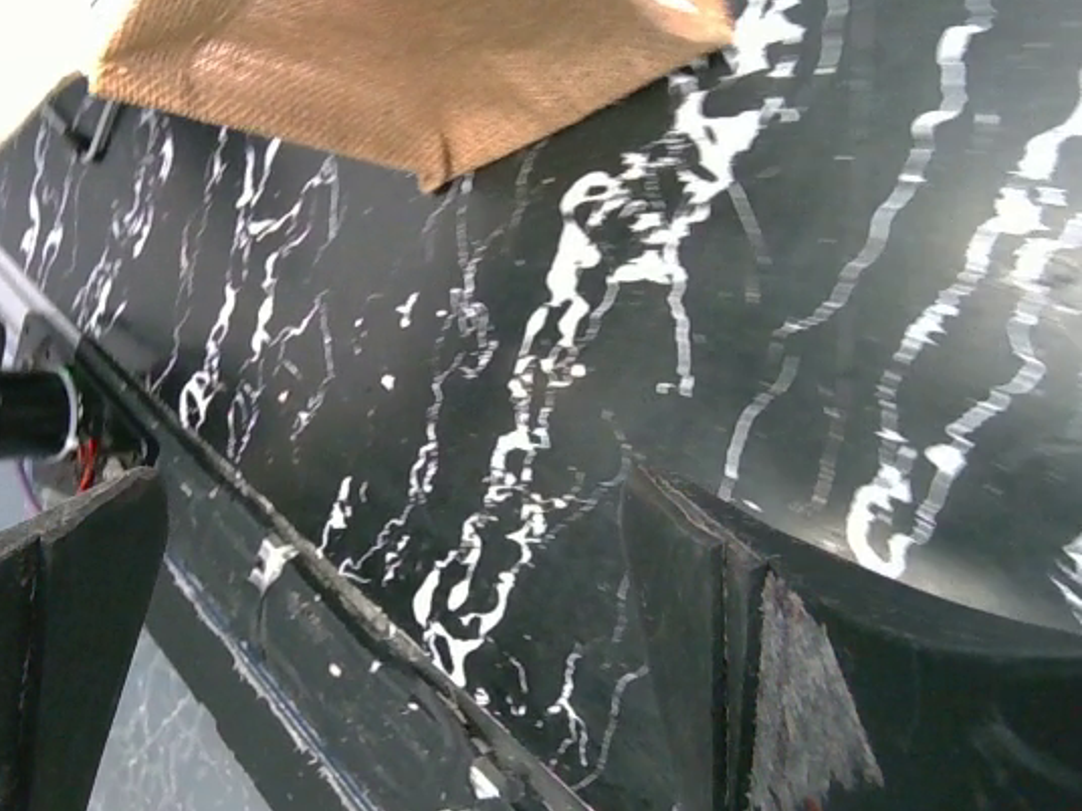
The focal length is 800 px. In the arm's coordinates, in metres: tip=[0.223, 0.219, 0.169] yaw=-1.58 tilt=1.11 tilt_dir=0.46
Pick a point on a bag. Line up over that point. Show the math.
Bag: at (416, 35)
Going straight down, the gripper lands at: (712, 457)
Offset right in the picture ≈ -0.062 m
Offset up in the picture ≈ 0.136 m
Picture right, in the arm's axes = (cos(yaw), sin(yaw)) = (cos(-1.58), sin(-1.58)) = (-0.009, -1.000)
Picture up, in the arm's axes = (-sin(yaw), cos(yaw)) = (1.000, -0.009)
Move = offset right × picture right + offset up × picture up = -0.062 × (-0.009, -1.000) + 0.136 × (1.000, -0.009) = (0.137, 0.061) m
New position = tip + move = (0.223, 0.219) + (0.137, 0.061) = (0.360, 0.280) m
Distance to move = √(0.137² + 0.061²) = 0.150 m
Lined up before the move (within 0.02 m)? 0.150 ≥ 0.02, so no
